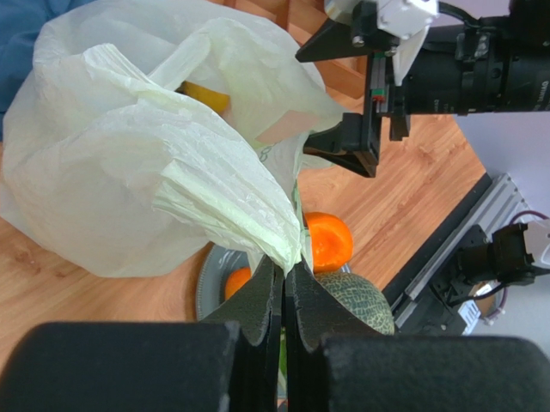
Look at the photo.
The estimated depth of the spot at <345, 286> from the camera is 36.5 cm.
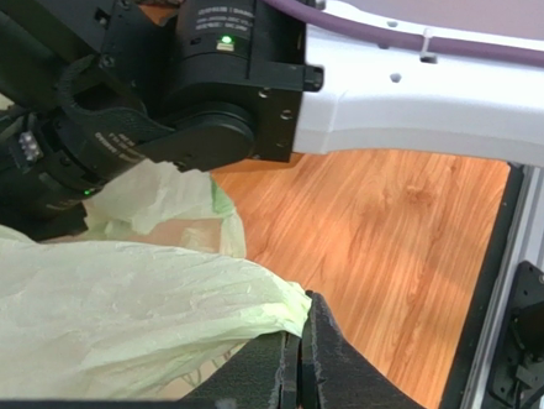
The estimated depth of the spot at <131, 10> from the camera is 27.0 cm.
